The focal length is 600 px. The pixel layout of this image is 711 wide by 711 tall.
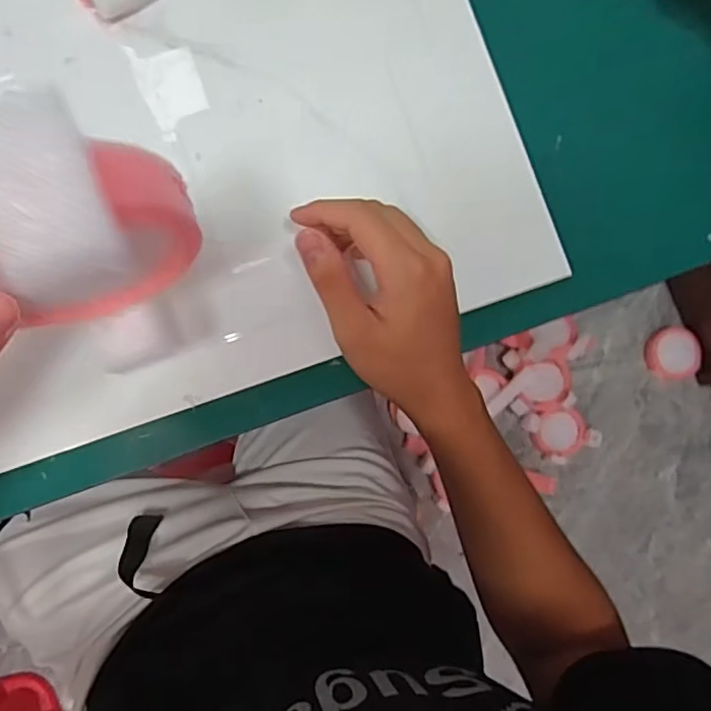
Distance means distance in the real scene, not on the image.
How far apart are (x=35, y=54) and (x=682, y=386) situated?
126.2 centimetres

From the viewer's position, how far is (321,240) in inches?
12.31

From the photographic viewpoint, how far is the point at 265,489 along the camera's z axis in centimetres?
54.3

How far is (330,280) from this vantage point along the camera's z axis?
0.317 meters

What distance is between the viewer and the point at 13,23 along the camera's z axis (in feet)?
1.204

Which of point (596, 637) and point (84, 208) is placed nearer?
point (84, 208)

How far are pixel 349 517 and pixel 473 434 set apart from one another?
8.55 inches

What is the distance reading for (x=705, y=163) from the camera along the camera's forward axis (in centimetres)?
44.1

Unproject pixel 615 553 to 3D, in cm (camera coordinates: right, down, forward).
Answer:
(50.3, 39.3, 118.9)

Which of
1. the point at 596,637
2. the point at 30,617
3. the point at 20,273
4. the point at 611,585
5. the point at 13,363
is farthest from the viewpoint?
the point at 611,585

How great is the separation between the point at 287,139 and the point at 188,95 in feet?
0.224

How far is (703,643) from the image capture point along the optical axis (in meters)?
1.173

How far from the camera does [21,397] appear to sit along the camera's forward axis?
0.347 meters

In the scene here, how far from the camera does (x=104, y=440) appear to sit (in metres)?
0.357

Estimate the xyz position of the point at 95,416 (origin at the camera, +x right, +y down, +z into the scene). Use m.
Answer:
(-0.161, 0.038, 0.353)

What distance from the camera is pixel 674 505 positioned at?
48.35 inches

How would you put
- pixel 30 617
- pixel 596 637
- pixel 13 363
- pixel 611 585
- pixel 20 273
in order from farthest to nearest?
pixel 611 585
pixel 30 617
pixel 596 637
pixel 13 363
pixel 20 273

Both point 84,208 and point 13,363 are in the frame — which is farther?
point 13,363

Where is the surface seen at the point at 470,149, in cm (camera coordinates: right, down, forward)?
(7.2, -13.3, 40.0)

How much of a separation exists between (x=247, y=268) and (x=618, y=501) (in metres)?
1.077

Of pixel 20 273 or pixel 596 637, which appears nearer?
pixel 20 273

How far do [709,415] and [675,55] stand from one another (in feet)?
3.298

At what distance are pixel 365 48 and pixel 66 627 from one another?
50.9cm
